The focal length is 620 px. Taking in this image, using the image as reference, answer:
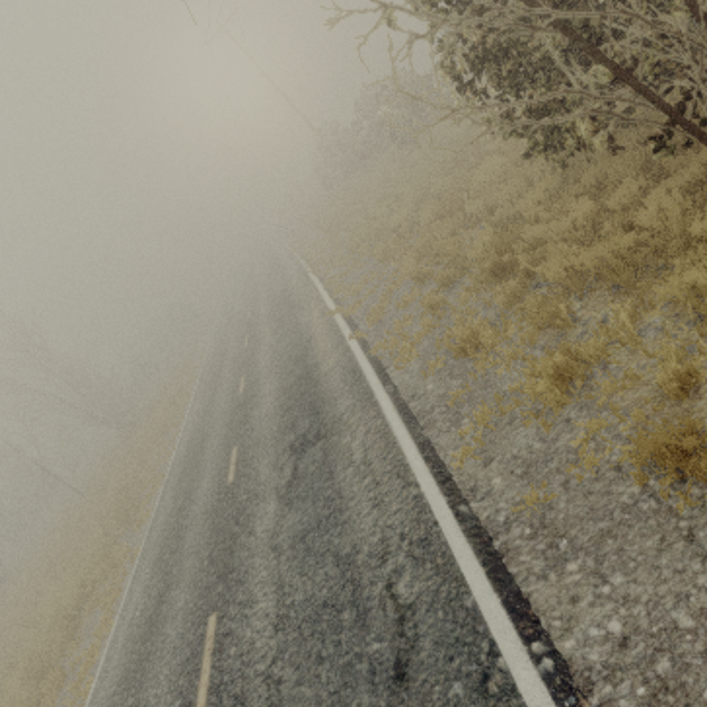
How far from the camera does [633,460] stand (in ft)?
16.6

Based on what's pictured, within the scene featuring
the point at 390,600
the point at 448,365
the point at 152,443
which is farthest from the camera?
the point at 152,443

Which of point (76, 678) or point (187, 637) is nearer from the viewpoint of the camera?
point (187, 637)

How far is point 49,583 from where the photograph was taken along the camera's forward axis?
19875 millimetres

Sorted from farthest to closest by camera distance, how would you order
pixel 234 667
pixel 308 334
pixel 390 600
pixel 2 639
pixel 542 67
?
pixel 2 639
pixel 308 334
pixel 542 67
pixel 234 667
pixel 390 600

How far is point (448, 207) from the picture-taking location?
13986 mm

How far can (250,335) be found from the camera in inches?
965

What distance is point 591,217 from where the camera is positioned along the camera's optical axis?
852cm

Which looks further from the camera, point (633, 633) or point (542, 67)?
point (542, 67)

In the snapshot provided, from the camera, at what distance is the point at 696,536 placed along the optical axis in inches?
169

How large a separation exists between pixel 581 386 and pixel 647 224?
1.79m

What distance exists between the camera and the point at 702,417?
5.03m

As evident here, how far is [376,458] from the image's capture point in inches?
327

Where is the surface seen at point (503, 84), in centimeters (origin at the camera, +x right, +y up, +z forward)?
(186, 339, 835)

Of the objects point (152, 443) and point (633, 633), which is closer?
point (633, 633)

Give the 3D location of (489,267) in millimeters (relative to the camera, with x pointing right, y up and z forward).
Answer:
(2028, 1278, 9840)

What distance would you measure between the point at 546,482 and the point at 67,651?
43.1 ft

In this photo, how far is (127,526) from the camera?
60.5 ft

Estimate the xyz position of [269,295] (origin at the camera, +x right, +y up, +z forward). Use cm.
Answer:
(-404, 265, 2902)

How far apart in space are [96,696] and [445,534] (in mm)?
7586

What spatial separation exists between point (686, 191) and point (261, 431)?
8.81 metres

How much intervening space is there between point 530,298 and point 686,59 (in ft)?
9.47
